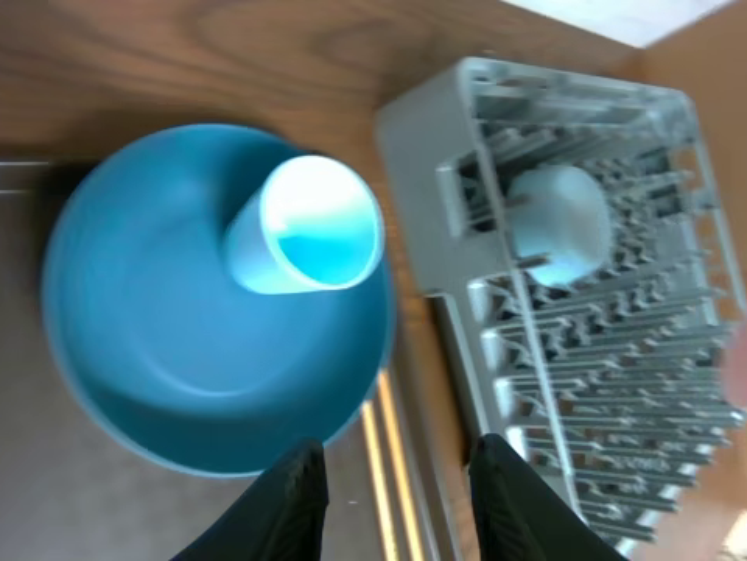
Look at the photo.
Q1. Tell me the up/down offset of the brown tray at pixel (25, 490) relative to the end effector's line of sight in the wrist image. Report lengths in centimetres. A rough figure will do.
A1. Moving 13 centimetres down aligns it.

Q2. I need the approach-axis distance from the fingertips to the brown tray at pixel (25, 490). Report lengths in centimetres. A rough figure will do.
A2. About 11 centimetres along the axis.

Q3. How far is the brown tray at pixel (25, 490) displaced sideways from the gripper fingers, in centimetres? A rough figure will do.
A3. 18 centimetres to the left.

